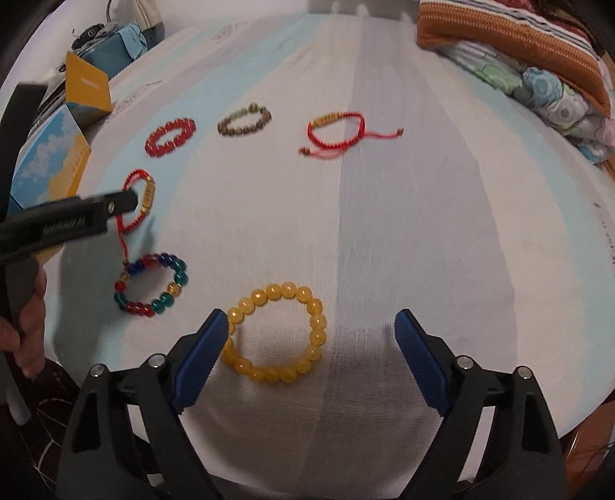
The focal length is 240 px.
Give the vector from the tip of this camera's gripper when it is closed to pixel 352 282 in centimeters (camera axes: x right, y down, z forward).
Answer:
(2.4, -1.6, 2.2)

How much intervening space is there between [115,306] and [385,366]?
209mm

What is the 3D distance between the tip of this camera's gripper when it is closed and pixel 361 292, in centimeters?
3.7

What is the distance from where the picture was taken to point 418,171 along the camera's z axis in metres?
0.20

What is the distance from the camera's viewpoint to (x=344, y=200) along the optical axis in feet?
0.59

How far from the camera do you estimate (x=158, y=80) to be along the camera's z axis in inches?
15.67

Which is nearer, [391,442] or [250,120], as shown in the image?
[391,442]

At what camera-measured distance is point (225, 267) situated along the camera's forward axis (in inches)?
6.14

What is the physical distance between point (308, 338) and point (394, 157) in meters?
0.17

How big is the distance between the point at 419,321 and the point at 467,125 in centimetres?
29.5

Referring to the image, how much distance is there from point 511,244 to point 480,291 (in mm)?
68

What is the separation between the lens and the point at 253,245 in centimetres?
16.4

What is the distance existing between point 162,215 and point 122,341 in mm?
113

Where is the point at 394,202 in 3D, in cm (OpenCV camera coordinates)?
(6.4, -3.9, 17.9)

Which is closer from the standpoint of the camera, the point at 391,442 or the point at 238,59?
the point at 391,442

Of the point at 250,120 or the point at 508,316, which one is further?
the point at 250,120

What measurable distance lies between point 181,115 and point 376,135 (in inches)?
10.52

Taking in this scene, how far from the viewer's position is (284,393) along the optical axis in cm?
12.1

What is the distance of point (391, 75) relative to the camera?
0.33m

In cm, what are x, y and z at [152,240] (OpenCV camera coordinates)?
(-13.6, -0.9, 16.7)

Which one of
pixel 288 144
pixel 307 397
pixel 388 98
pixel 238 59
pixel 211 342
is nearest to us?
pixel 211 342

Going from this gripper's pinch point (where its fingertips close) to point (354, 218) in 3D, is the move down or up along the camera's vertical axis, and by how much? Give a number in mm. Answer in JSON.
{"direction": "up", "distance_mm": 61}

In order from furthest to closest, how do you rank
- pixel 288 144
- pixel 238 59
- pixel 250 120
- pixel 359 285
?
pixel 238 59 > pixel 250 120 > pixel 288 144 > pixel 359 285

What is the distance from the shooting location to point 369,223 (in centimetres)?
17.0

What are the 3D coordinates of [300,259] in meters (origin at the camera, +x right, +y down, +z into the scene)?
(-0.009, 0.005, 0.159)

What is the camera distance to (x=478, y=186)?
0.628ft

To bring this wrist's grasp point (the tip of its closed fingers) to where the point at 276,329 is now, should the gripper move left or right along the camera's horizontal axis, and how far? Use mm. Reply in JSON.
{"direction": "left", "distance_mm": 24}
